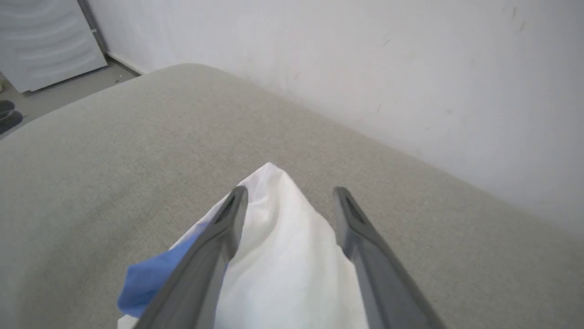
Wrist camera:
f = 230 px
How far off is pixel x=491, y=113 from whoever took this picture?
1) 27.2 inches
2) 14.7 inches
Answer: 2)
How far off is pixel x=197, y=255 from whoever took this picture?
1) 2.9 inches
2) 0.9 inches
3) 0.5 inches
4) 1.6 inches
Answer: 1)
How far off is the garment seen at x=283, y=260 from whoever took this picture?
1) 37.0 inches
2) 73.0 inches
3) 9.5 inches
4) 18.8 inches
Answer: 3)
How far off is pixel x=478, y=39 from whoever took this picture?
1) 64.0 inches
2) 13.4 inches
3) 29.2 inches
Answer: 2)
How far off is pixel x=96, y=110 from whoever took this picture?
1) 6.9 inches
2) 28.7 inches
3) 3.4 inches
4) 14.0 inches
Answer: 4)
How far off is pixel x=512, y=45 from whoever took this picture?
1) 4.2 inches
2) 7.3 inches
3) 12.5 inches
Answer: 3)
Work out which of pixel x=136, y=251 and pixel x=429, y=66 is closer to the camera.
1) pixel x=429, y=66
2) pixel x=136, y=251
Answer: 2)
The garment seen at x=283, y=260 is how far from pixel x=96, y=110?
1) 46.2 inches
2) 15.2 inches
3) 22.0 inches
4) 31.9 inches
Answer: 2)
